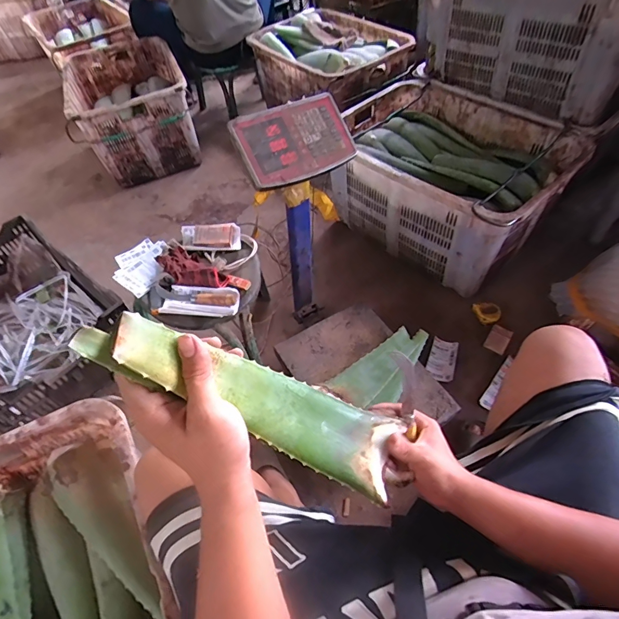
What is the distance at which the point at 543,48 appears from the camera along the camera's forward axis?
4.048ft

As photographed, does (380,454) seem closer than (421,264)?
Yes

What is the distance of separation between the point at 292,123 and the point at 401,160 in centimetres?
57.9

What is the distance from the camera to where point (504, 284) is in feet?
4.123

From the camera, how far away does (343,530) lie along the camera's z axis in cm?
51.2

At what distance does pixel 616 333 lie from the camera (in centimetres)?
103.3

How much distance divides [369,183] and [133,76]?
5.343ft

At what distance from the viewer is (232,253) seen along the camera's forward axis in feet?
3.182

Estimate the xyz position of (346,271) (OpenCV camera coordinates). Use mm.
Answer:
(146, -148, 1559)

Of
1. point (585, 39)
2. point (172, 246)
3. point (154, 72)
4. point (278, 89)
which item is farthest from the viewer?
point (154, 72)

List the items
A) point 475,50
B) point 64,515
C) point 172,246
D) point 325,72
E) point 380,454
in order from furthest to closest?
point 325,72
point 475,50
point 172,246
point 64,515
point 380,454

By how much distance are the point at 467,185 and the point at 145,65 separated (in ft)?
6.048

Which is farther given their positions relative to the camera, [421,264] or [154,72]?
[154,72]

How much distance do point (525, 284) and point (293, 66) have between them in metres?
1.289

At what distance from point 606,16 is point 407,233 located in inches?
29.59

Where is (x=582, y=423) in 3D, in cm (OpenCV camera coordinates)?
(37.1, 15.5, 54.0)

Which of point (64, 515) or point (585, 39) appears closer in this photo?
point (64, 515)

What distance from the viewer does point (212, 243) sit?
92.8 cm

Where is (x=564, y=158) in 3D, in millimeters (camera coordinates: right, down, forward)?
(843, -499, 1312)

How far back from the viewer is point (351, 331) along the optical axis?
1120 mm

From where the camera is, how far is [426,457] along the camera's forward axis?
0.461 meters

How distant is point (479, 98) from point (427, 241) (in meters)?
0.625

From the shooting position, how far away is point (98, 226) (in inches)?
67.25
